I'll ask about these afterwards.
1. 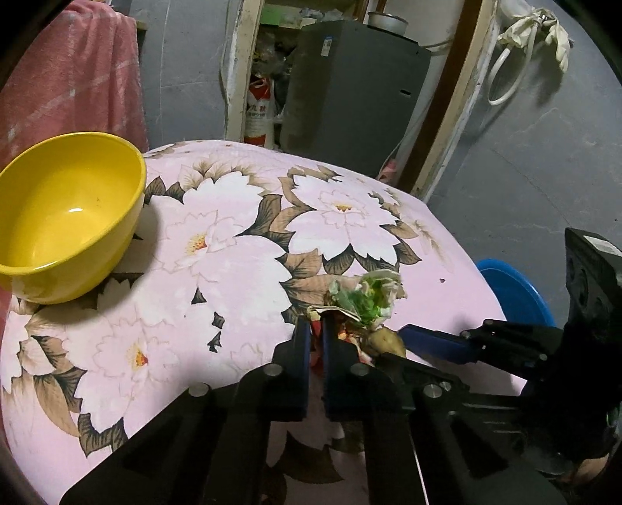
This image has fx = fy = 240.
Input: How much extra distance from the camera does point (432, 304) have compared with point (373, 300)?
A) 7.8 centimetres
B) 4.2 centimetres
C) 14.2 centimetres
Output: B
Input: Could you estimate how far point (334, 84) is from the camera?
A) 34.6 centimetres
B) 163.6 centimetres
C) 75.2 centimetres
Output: C
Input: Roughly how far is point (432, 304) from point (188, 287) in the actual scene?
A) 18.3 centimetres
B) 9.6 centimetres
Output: A
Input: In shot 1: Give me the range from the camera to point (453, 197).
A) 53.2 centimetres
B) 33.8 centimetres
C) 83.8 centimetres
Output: C
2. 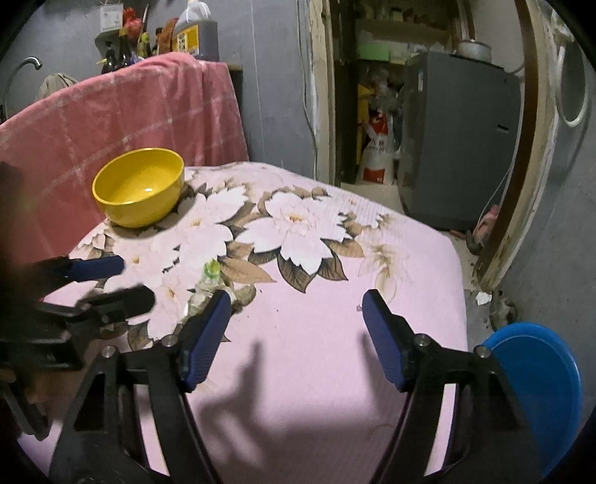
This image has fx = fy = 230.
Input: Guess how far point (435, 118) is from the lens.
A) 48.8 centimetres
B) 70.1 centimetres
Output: B
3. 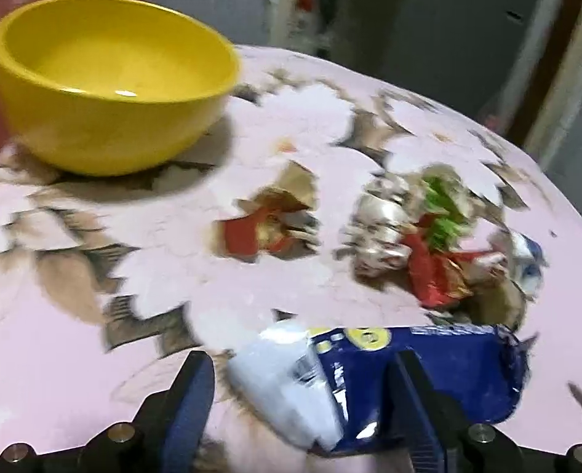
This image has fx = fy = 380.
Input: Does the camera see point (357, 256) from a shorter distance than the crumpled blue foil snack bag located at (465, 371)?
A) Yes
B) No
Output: B
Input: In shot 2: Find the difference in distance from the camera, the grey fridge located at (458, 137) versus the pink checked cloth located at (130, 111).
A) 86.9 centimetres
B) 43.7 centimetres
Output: B
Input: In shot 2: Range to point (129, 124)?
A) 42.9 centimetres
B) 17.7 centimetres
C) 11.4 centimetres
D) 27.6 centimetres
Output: D
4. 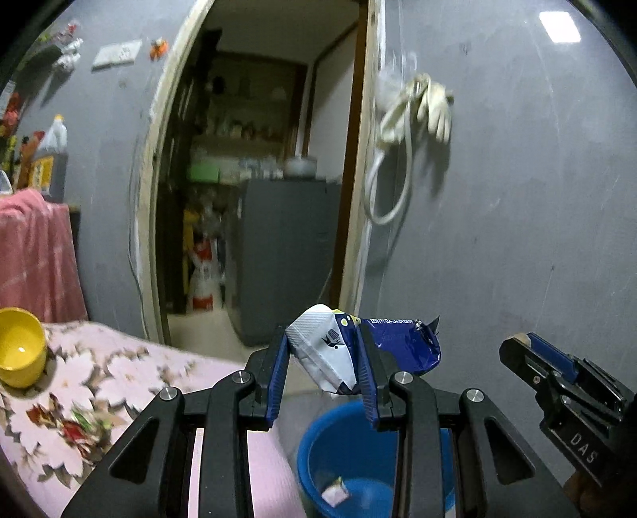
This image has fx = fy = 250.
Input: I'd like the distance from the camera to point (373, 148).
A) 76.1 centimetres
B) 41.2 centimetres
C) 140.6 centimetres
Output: A
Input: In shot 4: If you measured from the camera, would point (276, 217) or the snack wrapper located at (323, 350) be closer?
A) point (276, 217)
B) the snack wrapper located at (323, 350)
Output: B
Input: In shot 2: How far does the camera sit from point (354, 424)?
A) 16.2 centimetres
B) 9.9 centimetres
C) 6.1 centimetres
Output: B
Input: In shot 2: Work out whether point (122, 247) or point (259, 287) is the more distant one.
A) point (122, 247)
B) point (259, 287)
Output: A
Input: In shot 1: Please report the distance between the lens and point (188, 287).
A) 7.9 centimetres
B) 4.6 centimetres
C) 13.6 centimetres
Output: C
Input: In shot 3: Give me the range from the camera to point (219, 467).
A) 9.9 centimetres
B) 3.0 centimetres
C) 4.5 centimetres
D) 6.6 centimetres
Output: A
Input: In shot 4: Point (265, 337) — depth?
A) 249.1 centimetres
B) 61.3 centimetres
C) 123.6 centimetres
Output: C
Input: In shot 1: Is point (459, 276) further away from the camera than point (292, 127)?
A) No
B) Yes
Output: A
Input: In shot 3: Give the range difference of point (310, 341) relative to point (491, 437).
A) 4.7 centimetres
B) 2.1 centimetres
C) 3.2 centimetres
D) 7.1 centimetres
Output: A
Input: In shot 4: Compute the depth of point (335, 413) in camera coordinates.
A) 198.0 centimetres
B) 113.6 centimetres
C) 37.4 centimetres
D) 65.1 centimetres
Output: C
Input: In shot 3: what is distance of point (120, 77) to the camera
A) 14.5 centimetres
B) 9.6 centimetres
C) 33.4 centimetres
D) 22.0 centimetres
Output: D
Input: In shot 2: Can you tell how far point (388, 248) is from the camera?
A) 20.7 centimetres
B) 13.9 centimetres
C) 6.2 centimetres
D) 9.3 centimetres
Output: A
